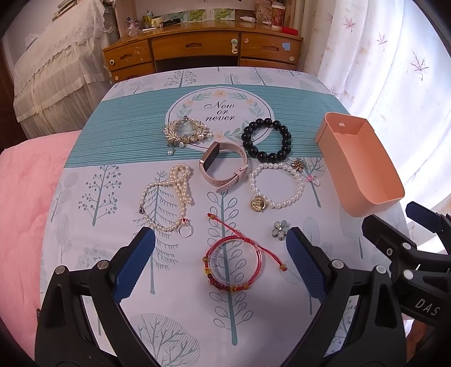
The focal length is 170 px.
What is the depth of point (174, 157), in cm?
25.4
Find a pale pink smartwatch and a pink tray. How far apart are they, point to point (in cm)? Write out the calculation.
Pale pink smartwatch: pixel (212, 153), depth ≈ 23.2 cm
Pink tray: pixel (368, 185), depth ≈ 22.0 cm
Gap across the image ≈ 27.3 cm
Depth gap = 23.2 − 22.0 = 1.2 cm
Distance = √(gap across the image² + depth gap²) = √(27.3² + 1.2²) = 27.3 cm
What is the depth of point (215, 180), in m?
0.218
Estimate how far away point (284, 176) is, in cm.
23.4
